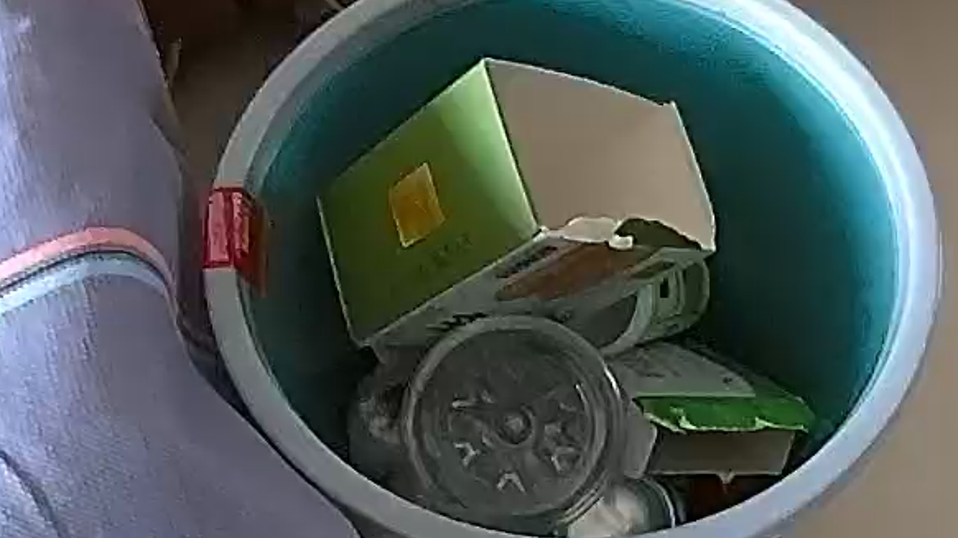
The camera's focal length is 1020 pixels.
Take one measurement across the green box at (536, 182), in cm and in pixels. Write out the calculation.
Physical span ≈ 12.8 cm
Edges: (325, 233), (690, 146)
Apparent span = √((690 - 325)² + (233 - 146)²) = 375 px
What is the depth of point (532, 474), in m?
0.284
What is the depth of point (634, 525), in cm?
36.2
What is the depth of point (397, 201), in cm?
32.8
